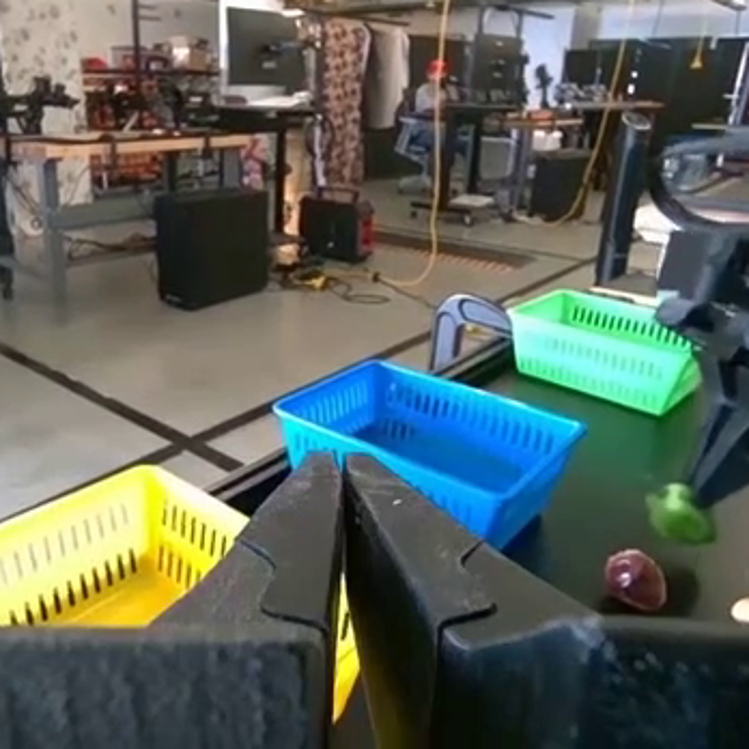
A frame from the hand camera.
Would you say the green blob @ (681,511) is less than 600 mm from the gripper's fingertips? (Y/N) Y
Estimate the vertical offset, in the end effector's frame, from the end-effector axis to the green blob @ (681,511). 141 mm down
